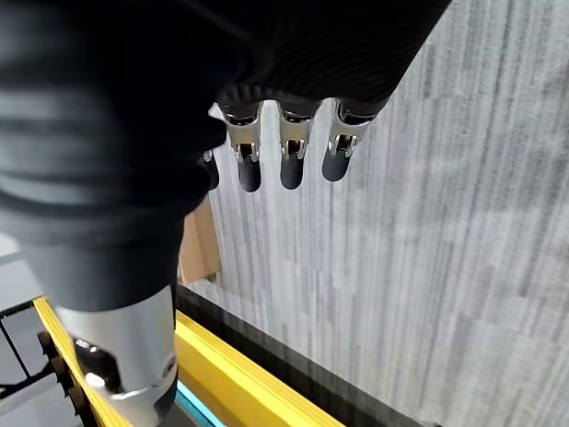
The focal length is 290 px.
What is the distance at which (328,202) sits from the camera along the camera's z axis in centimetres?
63.9

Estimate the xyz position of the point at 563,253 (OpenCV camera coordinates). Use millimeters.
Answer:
(386, 56, 411)

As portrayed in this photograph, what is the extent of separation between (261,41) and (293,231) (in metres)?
0.681

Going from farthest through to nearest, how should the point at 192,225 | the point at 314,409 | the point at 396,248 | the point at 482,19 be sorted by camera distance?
the point at 192,225
the point at 314,409
the point at 396,248
the point at 482,19

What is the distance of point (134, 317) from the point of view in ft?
0.206

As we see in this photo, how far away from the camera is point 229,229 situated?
905 mm

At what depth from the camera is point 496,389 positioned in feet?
1.689

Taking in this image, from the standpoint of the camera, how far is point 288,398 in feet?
2.461

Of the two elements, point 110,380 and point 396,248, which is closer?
point 110,380

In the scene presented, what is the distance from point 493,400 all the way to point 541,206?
1.202 ft

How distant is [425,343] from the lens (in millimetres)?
581

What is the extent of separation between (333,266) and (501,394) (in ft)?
1.225

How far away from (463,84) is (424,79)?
0.173 ft

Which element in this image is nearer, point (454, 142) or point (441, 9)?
point (441, 9)

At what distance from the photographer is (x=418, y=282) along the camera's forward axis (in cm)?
56.0

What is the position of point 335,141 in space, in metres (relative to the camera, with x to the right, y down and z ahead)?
(0.026, -0.036, 0.149)

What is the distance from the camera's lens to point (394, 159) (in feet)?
1.712

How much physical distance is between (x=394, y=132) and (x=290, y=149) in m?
0.404

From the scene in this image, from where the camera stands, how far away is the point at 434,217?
0.511m

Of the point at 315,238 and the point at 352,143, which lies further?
the point at 315,238

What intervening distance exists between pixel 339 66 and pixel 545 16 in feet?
1.500

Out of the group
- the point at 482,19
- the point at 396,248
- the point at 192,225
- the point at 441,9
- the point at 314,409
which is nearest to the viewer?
the point at 441,9

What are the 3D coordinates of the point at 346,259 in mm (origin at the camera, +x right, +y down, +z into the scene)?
(139, 105, 652)
